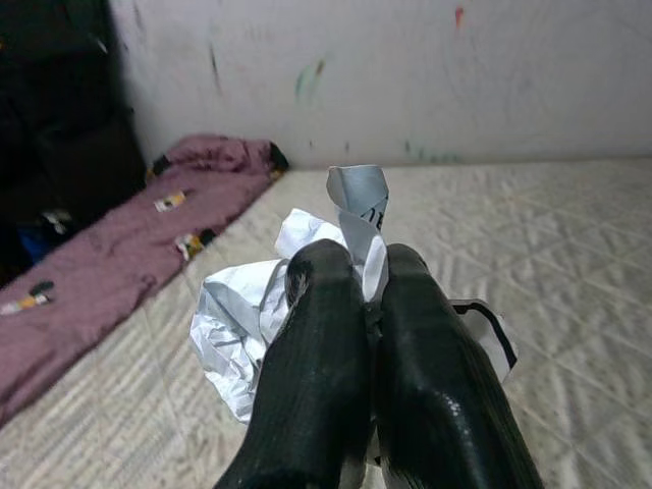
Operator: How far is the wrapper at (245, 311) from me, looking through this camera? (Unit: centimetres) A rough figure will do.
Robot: 11 cm
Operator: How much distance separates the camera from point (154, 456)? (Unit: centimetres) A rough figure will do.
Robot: 53 cm
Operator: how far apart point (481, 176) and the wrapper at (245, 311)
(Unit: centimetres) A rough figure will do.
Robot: 108 cm
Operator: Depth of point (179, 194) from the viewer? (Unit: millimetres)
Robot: 1251 mm
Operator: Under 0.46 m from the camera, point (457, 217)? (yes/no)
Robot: no
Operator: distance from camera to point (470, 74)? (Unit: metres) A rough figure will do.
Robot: 1.09 m
